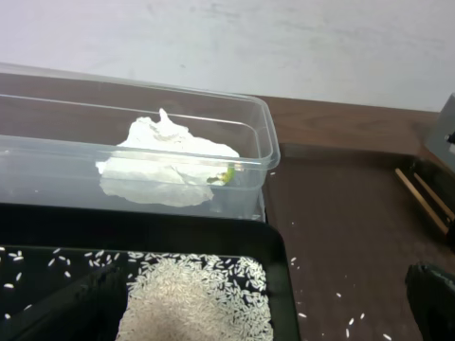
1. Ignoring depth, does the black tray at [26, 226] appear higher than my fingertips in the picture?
Yes
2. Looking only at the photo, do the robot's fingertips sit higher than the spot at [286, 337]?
Yes
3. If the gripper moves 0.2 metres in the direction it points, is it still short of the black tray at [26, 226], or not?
No
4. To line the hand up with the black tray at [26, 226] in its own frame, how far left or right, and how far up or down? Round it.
Left 19 centimetres; down 8 centimetres
